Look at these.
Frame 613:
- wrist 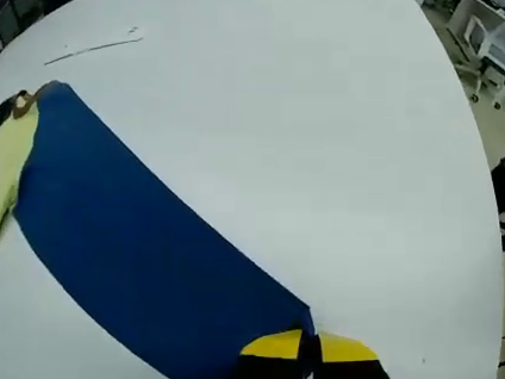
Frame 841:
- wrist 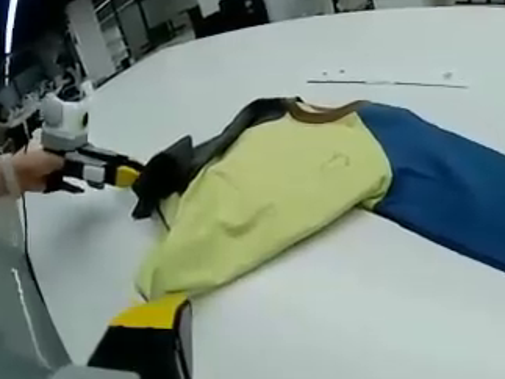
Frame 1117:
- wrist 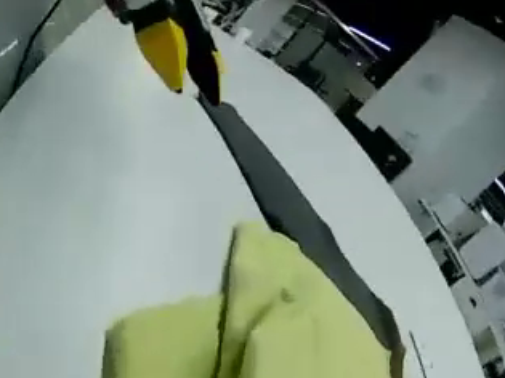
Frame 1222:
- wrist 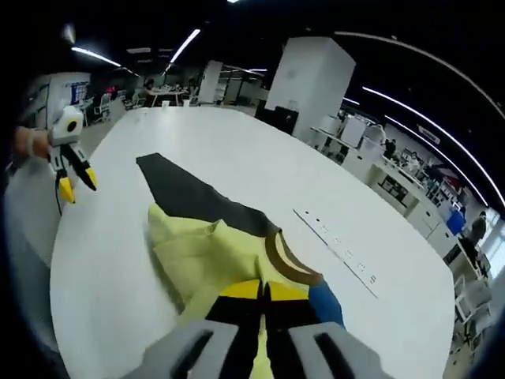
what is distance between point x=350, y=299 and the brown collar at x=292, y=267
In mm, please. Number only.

131

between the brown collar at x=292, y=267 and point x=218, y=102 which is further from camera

point x=218, y=102

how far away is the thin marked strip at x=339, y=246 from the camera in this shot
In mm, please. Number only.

335

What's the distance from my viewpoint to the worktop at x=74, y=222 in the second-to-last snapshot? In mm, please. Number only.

187

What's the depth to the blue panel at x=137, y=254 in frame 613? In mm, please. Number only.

146

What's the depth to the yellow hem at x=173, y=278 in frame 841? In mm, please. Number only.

270

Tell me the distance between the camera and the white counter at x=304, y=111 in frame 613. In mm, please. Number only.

202

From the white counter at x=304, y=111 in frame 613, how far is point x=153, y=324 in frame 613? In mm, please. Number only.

193

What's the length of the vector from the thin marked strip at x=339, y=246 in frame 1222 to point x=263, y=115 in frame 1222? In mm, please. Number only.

2858

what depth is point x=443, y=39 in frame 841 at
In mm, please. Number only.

559

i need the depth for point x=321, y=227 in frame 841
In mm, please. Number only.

288

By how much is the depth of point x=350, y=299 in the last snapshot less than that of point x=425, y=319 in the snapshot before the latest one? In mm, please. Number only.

318

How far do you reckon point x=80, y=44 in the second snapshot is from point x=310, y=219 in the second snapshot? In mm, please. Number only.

6559

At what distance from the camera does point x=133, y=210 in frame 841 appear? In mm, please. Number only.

426

